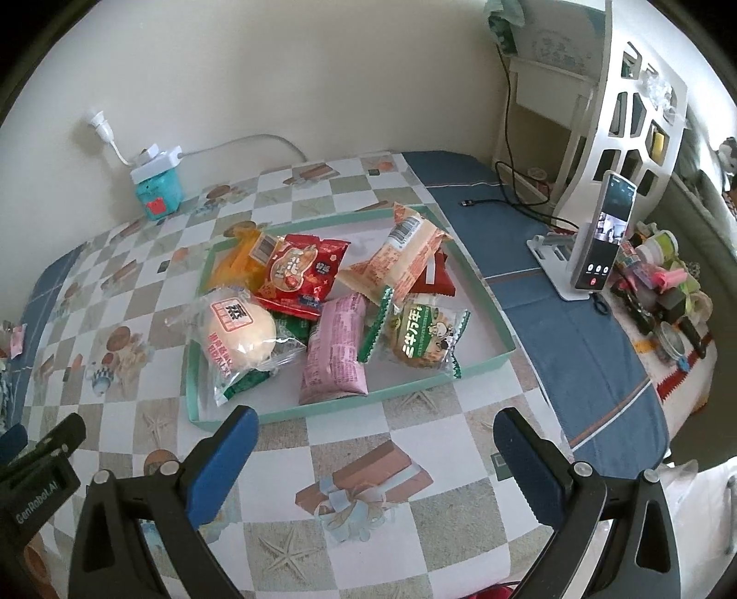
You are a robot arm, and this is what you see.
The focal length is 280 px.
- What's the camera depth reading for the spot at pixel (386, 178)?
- 0.456 m
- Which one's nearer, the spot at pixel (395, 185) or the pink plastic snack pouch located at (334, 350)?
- The pink plastic snack pouch located at (334, 350)
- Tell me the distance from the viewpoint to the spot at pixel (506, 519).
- 0.166 m
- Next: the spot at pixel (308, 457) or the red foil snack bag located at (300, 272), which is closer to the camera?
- The spot at pixel (308, 457)
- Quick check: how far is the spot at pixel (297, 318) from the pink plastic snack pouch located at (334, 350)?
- 0.058 m
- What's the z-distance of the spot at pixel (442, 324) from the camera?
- 0.218 m
